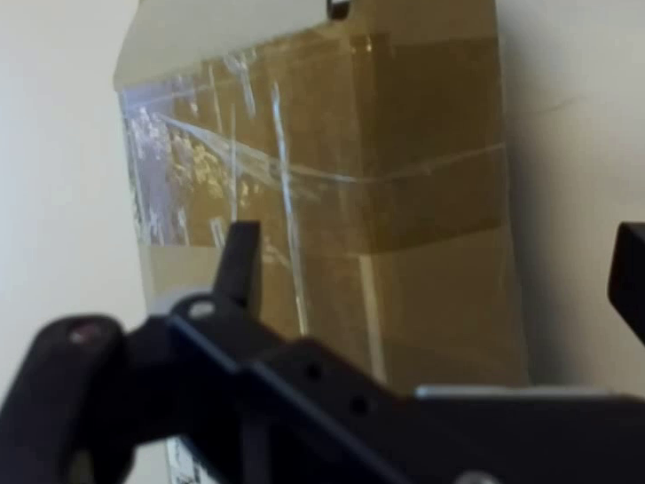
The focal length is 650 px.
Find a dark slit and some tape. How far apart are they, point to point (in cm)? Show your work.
Dark slit: pixel (341, 10), depth ≈ 17.1 cm
Tape: pixel (272, 116), depth ≈ 18.1 cm
Difference in the image plane ≈ 3.3 cm
Depth difference = 18.1 - 17.1 = 1.0 cm
Total distance = √(difference in the image plane² + depth difference²) = √(3.3² + 1.0²) = 3.4 cm
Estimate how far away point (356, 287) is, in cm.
16.8
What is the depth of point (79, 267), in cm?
35.9
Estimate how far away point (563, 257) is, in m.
0.200
